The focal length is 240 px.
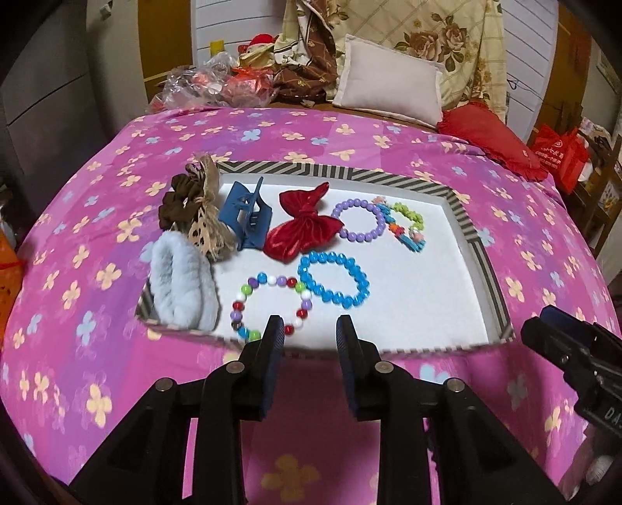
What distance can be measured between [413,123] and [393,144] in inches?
16.08

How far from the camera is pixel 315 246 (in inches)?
9.12

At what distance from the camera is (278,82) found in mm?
658

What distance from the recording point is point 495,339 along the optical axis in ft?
0.580

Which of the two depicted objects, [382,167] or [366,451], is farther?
[382,167]

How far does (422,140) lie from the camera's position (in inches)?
18.40

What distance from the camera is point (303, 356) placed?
17.4 cm

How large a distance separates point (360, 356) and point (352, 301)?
11.9cm

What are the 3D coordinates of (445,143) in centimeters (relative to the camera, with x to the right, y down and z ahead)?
(29.6, -25.9, 42.3)

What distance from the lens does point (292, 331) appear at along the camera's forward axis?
0.618 feet

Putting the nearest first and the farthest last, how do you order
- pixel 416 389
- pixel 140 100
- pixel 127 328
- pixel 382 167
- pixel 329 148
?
pixel 416 389 < pixel 127 328 < pixel 382 167 < pixel 329 148 < pixel 140 100

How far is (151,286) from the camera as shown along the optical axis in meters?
0.165

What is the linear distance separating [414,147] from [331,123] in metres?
0.202

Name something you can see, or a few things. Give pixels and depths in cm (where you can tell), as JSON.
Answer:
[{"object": "tray", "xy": [462, 209], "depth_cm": 26.1}, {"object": "soft cotton-looking bedspread", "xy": [350, 140], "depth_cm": 42.8}, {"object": "pale scrunchie", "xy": [180, 283], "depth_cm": 16.3}, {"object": "red bow", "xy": [303, 229], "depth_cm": 23.6}, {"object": "blue bead bracelet", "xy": [334, 280]}]

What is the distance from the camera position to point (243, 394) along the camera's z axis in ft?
0.230

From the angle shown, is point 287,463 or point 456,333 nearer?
point 287,463

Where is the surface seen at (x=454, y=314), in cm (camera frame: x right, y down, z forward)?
(14.5, 5.4, 20.8)

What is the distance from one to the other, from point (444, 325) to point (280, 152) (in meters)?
0.361
